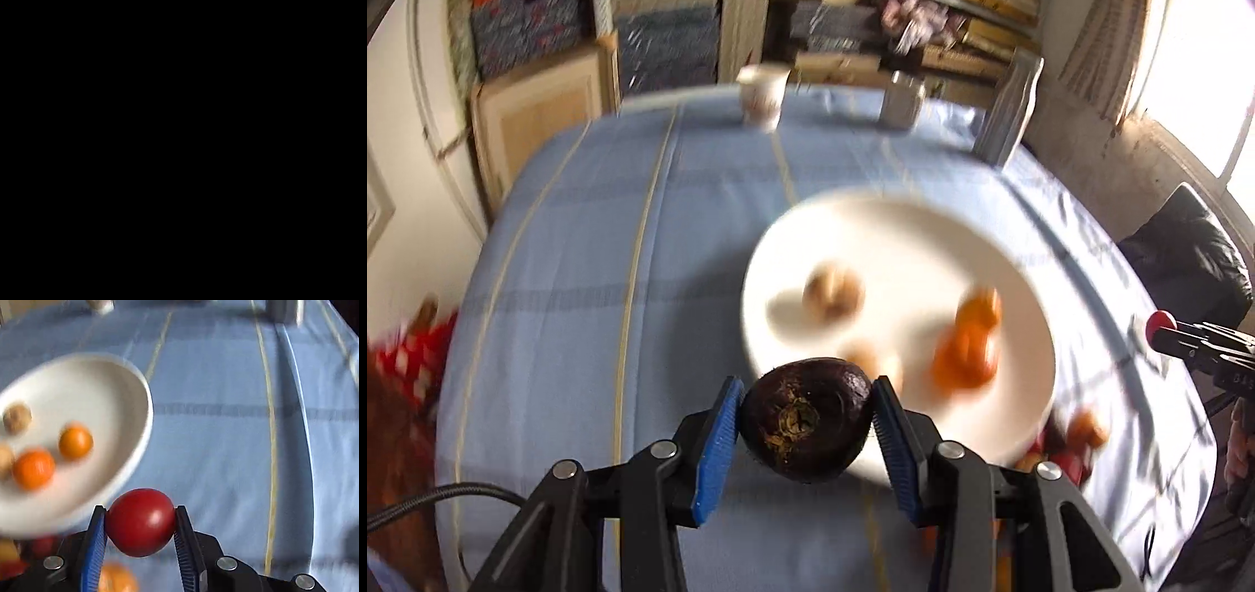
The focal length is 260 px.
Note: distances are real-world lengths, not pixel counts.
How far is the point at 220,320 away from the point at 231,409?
0.722 ft

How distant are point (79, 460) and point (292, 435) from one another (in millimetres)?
223

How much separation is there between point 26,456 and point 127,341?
278 mm

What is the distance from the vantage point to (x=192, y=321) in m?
0.43

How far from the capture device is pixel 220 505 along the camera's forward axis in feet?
0.76

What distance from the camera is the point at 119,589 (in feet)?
0.55

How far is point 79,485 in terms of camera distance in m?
0.25

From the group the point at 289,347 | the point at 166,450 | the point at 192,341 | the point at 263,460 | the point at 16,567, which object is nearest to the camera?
the point at 16,567

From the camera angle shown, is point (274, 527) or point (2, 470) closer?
point (274, 527)

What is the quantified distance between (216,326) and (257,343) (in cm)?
8.2

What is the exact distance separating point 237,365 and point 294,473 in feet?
0.57

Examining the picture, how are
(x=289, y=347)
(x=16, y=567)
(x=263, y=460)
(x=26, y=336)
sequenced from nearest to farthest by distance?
(x=16, y=567), (x=263, y=460), (x=289, y=347), (x=26, y=336)

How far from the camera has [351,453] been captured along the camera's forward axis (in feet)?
0.78

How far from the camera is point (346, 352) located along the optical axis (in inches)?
12.85

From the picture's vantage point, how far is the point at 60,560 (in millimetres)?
70

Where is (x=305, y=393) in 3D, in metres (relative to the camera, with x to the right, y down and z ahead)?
(0.159, -0.065, 0.299)

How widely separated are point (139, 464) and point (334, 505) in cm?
19.9

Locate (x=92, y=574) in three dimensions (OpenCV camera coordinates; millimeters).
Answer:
(-27, 43, 76)

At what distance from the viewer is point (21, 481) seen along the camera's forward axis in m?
0.22

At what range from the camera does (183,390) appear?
32.6cm

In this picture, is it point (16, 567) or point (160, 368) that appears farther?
point (160, 368)

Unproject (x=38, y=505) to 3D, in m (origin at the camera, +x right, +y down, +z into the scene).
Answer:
(-0.144, 0.062, 0.241)
